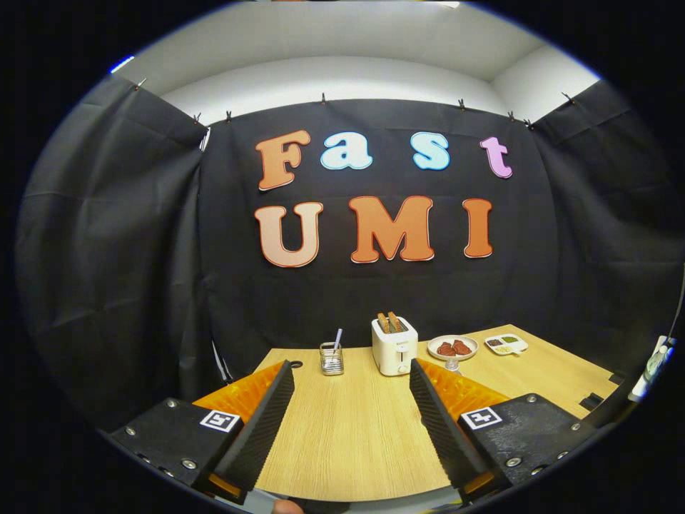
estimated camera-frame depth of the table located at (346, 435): 35.5 cm
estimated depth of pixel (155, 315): 61.1 cm
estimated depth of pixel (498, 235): 95.2 cm
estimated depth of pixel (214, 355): 84.3 cm
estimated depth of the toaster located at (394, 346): 60.2 cm
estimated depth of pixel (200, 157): 92.8 cm
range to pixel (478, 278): 94.5 cm
